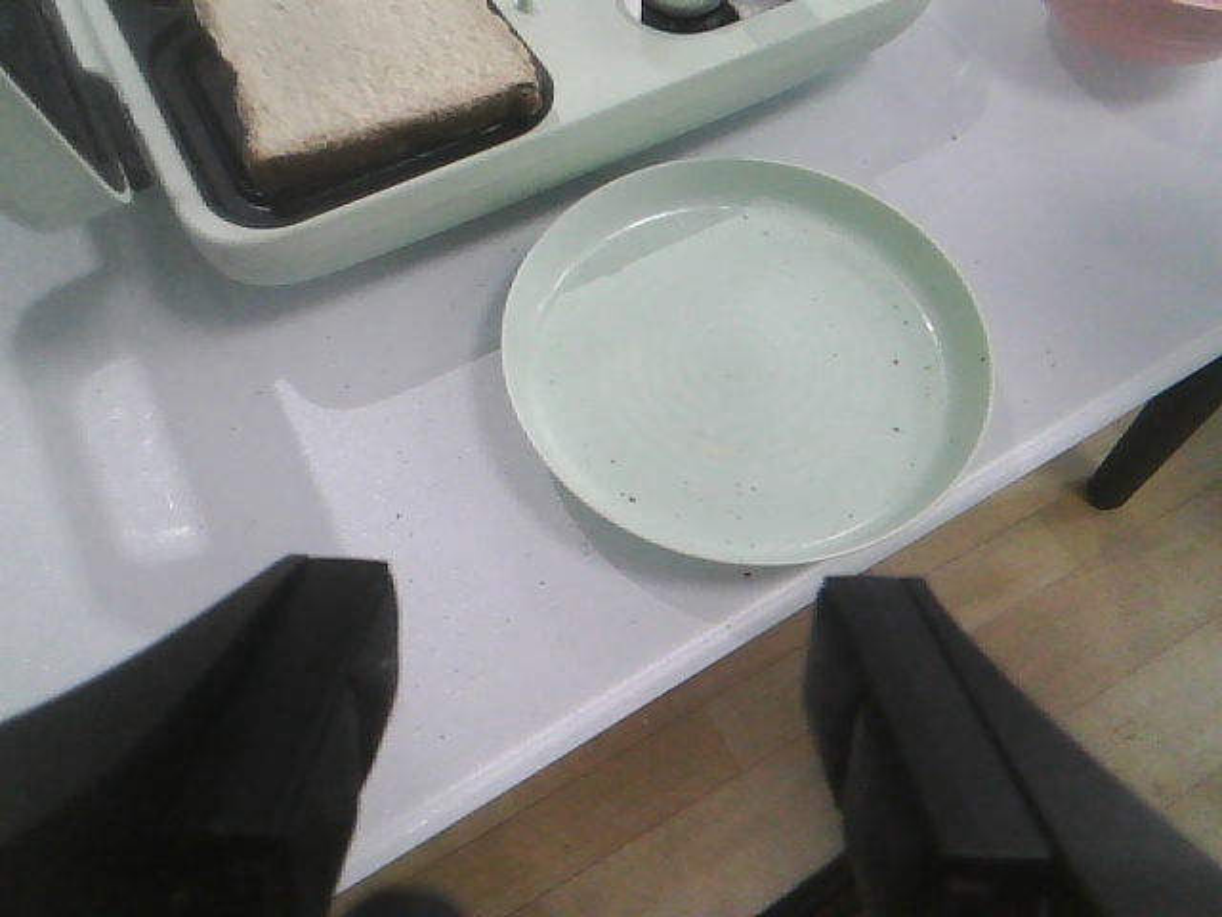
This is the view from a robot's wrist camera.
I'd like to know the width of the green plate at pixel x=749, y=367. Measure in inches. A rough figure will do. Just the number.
7

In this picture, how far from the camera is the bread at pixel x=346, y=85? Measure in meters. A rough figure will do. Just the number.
0.33

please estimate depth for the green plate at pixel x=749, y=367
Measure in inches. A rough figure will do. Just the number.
15

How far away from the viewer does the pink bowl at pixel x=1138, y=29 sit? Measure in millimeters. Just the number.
421

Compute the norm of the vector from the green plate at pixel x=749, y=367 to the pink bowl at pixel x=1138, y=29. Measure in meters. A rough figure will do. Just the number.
0.24

